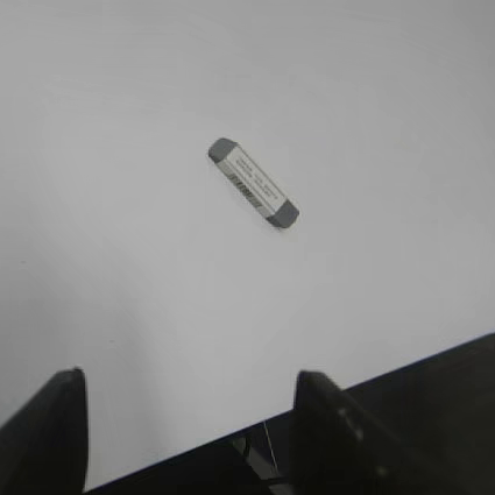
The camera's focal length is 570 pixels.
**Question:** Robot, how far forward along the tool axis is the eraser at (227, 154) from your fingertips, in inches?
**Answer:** 8.9 inches

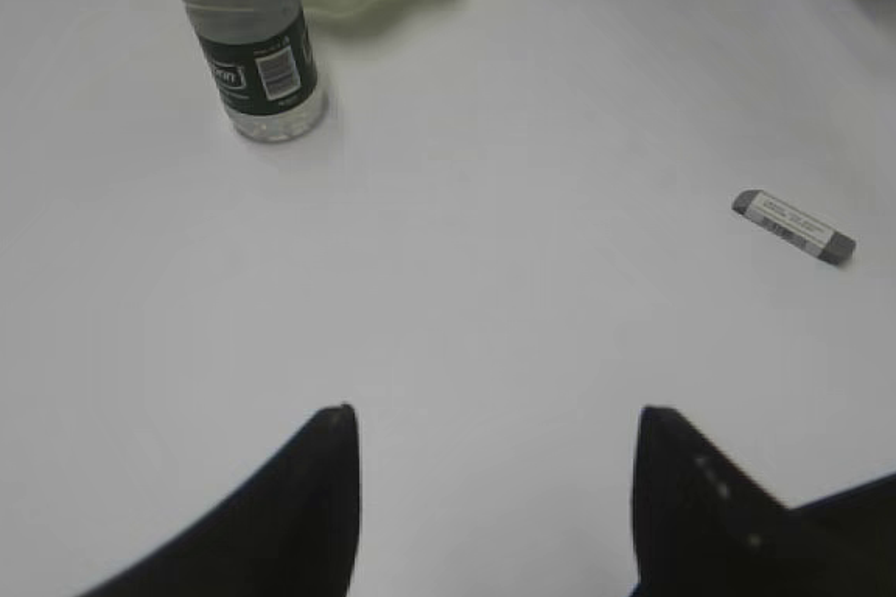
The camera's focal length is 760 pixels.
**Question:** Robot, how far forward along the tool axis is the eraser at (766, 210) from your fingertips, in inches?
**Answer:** 11.9 inches

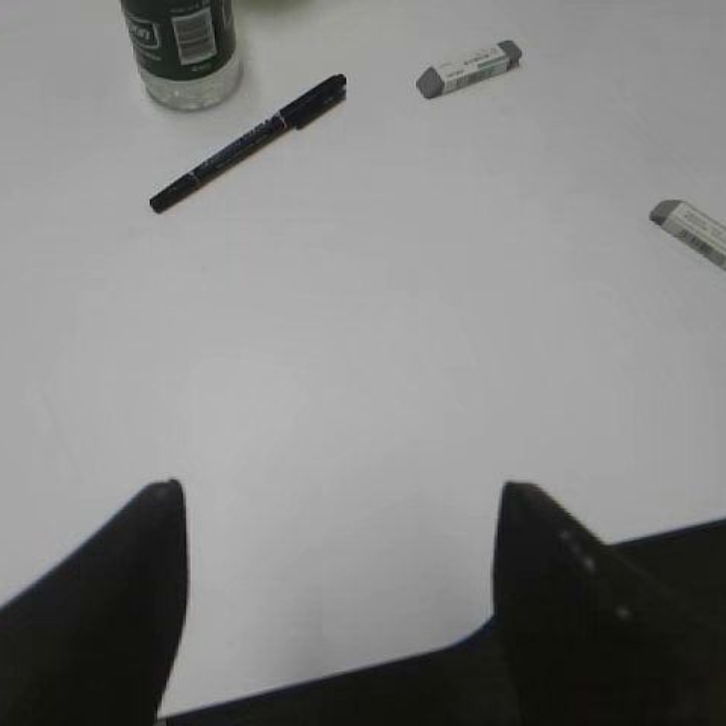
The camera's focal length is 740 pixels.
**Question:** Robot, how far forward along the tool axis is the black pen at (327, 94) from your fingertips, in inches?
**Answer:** 14.3 inches

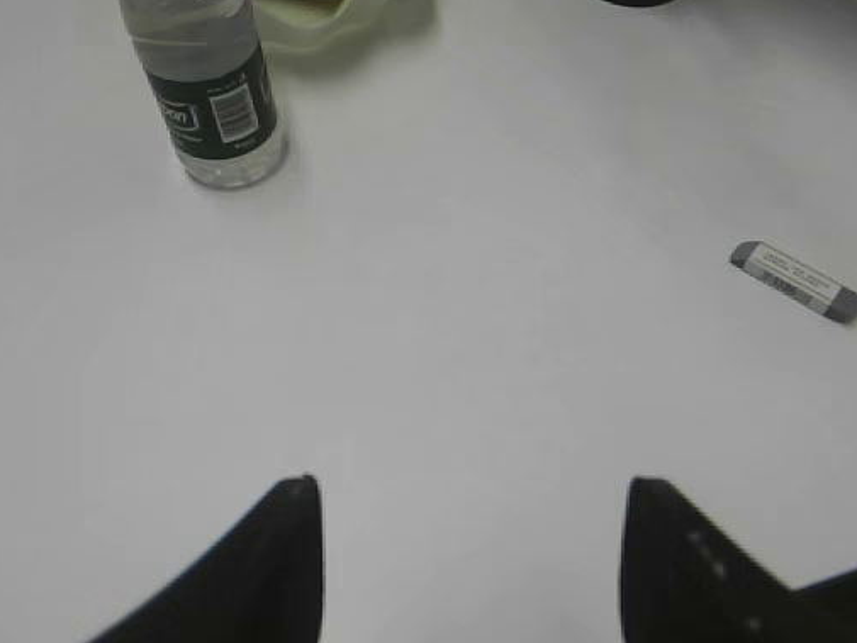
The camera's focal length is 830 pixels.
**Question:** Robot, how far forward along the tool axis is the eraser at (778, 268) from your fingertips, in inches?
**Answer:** 11.8 inches

